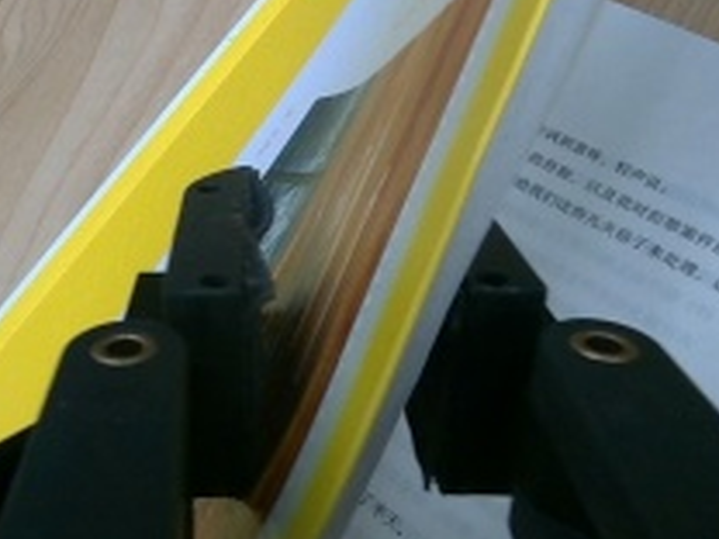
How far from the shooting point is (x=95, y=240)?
0.189 m

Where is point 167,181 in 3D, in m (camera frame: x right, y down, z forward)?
(-0.050, -0.023, 0.191)

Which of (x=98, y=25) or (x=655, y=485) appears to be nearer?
(x=655, y=485)

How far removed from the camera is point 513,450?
3.38 inches

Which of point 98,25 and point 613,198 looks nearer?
point 613,198

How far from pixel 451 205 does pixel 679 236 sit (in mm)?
97

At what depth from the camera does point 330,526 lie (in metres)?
0.079

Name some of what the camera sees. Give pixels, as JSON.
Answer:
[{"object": "tilted yellow booklet", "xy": [406, 150]}]

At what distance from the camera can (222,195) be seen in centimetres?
10.6

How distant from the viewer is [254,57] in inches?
7.86

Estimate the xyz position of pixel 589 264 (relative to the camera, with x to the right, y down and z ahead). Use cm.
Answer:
(4.8, -0.1, 16.5)

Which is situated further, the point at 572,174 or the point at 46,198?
the point at 46,198

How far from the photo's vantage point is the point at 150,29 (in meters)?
0.213

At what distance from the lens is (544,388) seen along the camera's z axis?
77mm

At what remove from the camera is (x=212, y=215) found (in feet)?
0.328

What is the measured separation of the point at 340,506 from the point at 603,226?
0.355 ft

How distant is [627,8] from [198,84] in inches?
4.31
